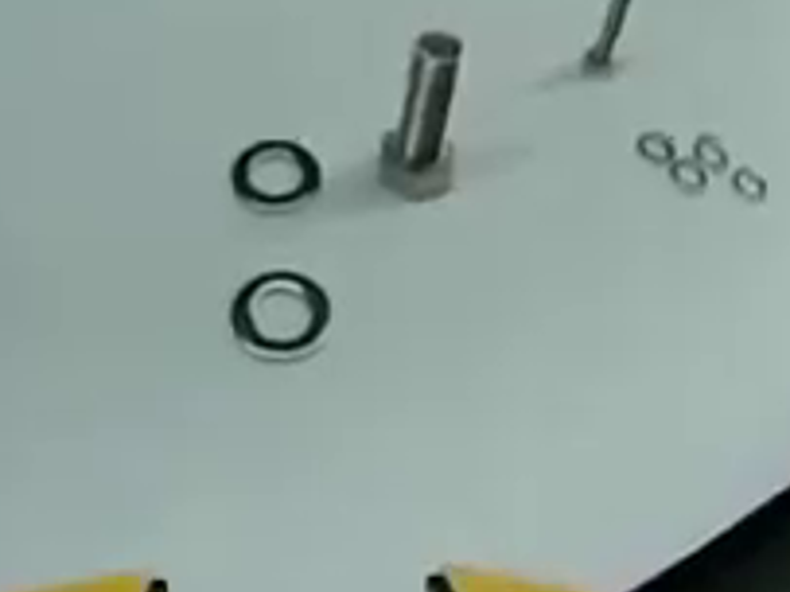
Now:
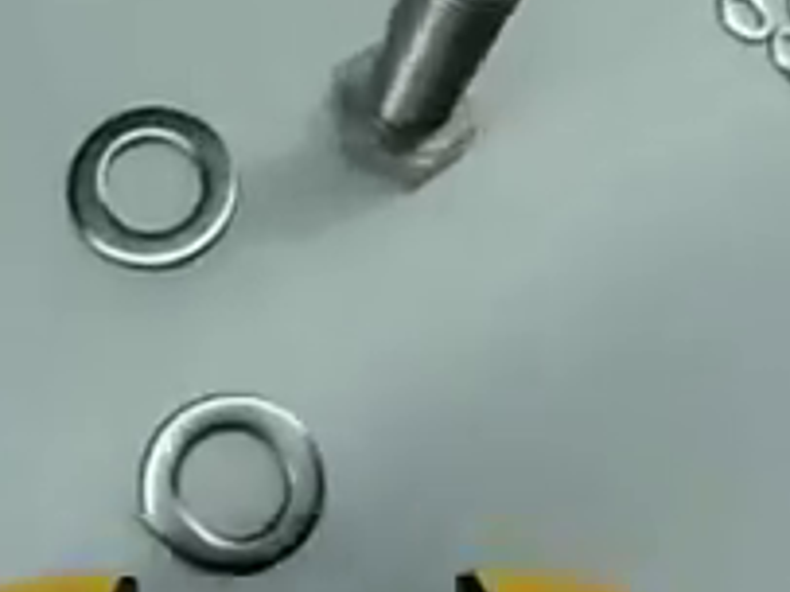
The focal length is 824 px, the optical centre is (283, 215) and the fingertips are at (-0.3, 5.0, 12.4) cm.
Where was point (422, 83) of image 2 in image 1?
[420, 133]
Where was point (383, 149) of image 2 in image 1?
[403, 177]
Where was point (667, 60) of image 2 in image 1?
[593, 164]
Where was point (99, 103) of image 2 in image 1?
[254, 135]
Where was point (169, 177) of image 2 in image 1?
[285, 174]
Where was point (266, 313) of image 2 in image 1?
[323, 247]
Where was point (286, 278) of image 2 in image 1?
[337, 232]
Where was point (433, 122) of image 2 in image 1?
[428, 159]
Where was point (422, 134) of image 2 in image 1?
[422, 167]
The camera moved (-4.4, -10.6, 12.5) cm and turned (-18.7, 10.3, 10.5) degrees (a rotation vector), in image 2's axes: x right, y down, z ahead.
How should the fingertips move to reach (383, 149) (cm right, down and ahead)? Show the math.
In image 1: (403, 177)
Lens distortion: small
Corrected for the turn = (403, 177) rotated by (18.7, -10.3, -10.5) degrees = (221, -114)
Disparity in y = -114 - 149 = -263 px
Pixels from centre = -114 - 215 = -329 px
Depth = (focal length * move down - pixels from centre * move ahead) / disparity = (824 * (-10.6) - (-329) * 12.5) / (-263) = (-8734.4 - (-4112.5)) / (-263) = -4621.9 / (-263) = 17.6 cm
Right of the camera = (x - centre x) * depth / focal length = (383 - 283) * 17.6 / 824 = 2.1 cm
Down from the camera = (y - centre y) * depth / focal length = (149 - 215) * 17.6 / 824 = -1.4 cm
From the fingertips = (right, down, depth) - fingertips = (2.1, -1.4, 17.6) - (-0.3, 5.0, 12.4) = (2.4, -6.4, 5.2) cm
Is that point where the fingertips would close? no
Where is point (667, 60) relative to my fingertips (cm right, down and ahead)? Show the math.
In image 1: (593, 164)
Lens distortion: noticeable, but triangulation still works here
Corrected for the turn = (593, 164) rotated by (18.7, -10.3, -10.5) degrees = (412, -157)
Disparity in x = 412 - 667 = -255 px
Pixels from centre = 412 - 283 = 129 px
Depth = (focal length * move right - pixels from centre * move ahead) / disparity = (824 * (-4.4) - 129 * 12.5) / (-255) = (-3625.6 - 1612.5) / (-255) = -5238.1 / (-255) = 20.5 cm
Right of the camera: about 10.5 cm
Down from the camera: about -4.2 cm
From the fingertips = (right, down, depth) - fingertips = (10.5, -4.2, 20.5) - (-0.3, 5.0, 12.4) = (10.8, -9.2, 8.1) cm
Is that point where the fingertips would close? no
